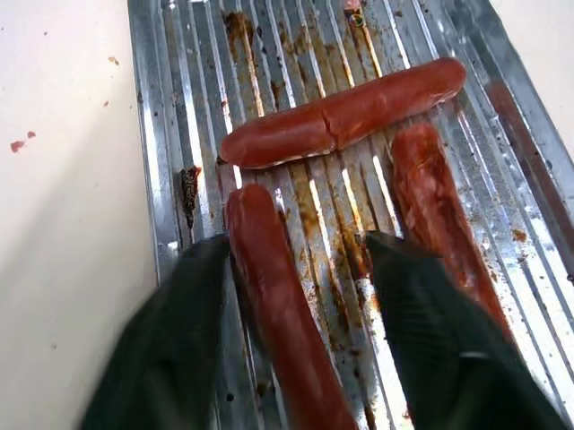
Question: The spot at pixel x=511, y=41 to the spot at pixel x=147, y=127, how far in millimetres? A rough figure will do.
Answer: 155 mm

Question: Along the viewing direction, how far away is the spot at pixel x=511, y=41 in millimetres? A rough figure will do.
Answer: 150 mm

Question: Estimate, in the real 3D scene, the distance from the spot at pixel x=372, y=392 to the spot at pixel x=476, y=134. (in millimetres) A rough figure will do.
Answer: 99 mm

